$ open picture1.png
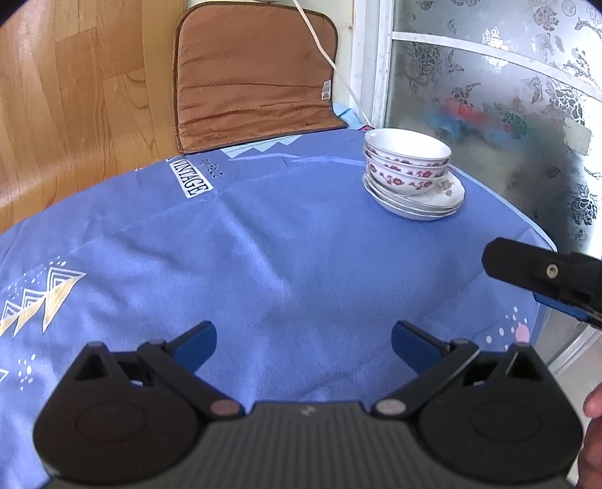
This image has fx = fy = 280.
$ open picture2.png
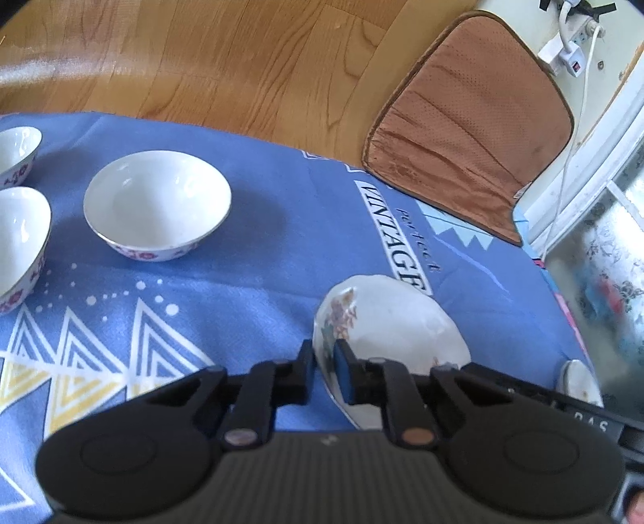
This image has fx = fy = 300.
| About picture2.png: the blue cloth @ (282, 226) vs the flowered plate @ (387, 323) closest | The flowered plate. |
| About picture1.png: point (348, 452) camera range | 0.044 metres. |
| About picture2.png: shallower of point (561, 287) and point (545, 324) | Point (545, 324). |
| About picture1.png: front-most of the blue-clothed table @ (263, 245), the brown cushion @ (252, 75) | The blue-clothed table. |
